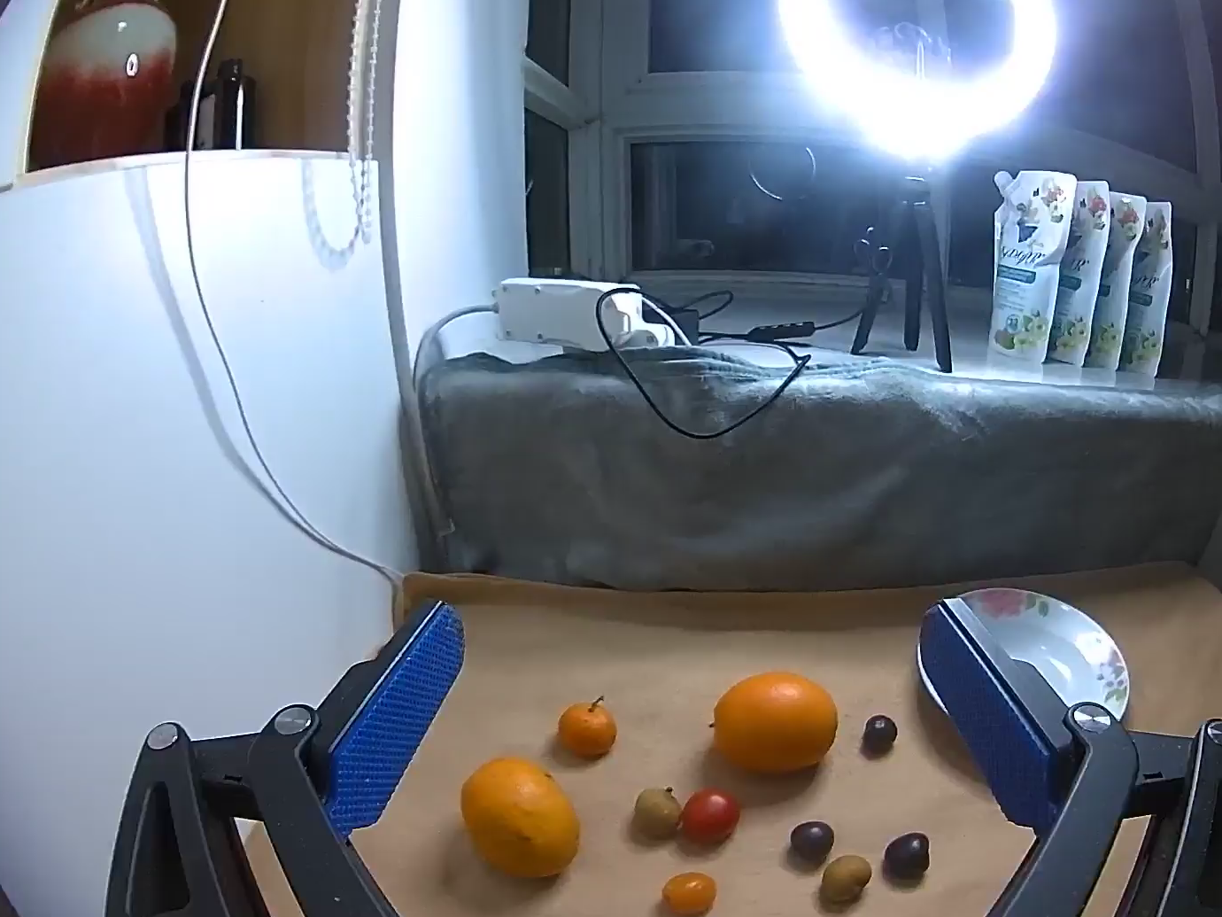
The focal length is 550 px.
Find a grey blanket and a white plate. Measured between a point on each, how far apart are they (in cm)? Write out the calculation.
Grey blanket: at (887, 474), depth ≈ 38.8 cm
White plate: at (1040, 630), depth ≈ 36.7 cm
Difference in the image plane ≈ 19.4 cm
Depth difference = 38.8 - 36.7 = 2.1 cm
Straight-line distance = √(difference in the image plane² + depth difference²) = √(19.4² + 2.1²) = 19.5 cm
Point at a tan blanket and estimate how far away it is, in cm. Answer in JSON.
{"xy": [661, 654], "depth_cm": 39.3}
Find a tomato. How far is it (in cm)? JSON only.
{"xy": [710, 814], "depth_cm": 24.8}
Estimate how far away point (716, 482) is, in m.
0.40
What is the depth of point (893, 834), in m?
0.24
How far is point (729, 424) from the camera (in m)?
0.39
